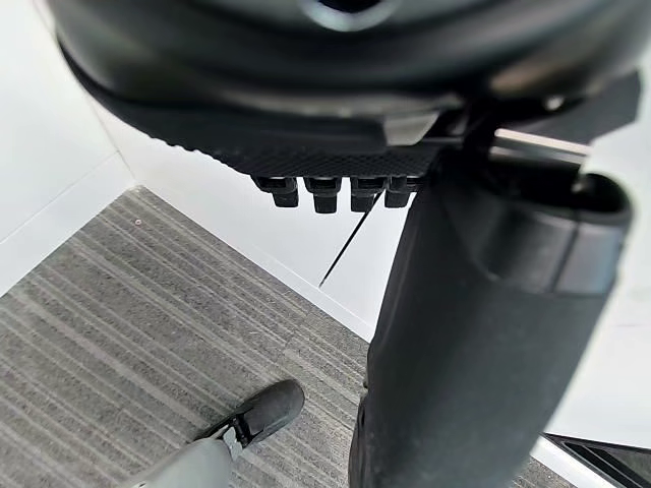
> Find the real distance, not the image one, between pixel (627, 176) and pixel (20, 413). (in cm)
about 80.3 centimetres
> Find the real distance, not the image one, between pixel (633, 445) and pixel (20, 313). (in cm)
about 94.5 centimetres
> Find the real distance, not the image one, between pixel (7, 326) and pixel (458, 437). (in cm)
about 77.3 centimetres
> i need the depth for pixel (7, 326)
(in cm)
about 52.0 centimetres
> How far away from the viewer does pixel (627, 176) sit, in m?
about 0.144 metres
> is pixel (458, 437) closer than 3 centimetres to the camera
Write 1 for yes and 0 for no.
0
